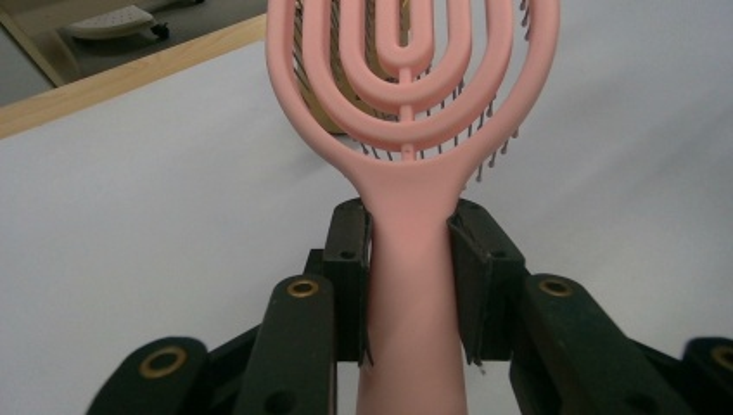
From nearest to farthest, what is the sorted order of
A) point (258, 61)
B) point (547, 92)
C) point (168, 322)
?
point (168, 322) < point (547, 92) < point (258, 61)

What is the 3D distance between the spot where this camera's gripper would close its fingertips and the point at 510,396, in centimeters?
10.6

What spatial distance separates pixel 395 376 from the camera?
76mm

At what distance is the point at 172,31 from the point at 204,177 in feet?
5.873

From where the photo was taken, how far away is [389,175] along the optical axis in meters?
0.083

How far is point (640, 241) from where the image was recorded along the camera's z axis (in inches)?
8.12

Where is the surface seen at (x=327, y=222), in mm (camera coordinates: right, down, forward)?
(-24, 9, 229)

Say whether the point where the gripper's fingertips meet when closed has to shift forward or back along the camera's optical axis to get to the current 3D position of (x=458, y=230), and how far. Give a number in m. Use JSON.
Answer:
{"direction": "back", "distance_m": 0.035}

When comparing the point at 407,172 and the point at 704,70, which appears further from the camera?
the point at 704,70

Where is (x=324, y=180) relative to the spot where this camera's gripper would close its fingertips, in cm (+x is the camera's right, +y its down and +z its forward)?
(-3.8, -2.5, 13.5)

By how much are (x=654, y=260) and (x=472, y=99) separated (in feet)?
0.605

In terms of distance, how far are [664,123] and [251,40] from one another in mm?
384

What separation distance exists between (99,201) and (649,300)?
33.2cm

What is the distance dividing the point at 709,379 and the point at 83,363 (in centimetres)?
23.7

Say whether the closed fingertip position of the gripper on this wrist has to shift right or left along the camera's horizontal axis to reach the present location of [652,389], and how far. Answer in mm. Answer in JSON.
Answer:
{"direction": "right", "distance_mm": 25}

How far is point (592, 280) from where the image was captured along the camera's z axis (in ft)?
0.638

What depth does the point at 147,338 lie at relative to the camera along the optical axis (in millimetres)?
191

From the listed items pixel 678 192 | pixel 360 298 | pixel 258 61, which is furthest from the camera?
pixel 258 61

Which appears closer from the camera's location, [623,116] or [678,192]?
[678,192]

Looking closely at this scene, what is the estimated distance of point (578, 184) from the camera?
9.20 inches

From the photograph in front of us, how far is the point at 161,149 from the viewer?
0.279 m

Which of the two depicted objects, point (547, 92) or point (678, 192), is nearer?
point (678, 192)

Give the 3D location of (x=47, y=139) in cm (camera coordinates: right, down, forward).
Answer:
(-25.4, -5.5, 29.5)

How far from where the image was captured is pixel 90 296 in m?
0.208

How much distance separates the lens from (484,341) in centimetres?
7.0

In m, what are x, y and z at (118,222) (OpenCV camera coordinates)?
(-0.160, 0.009, 0.239)

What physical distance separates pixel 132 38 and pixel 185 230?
1.883 meters
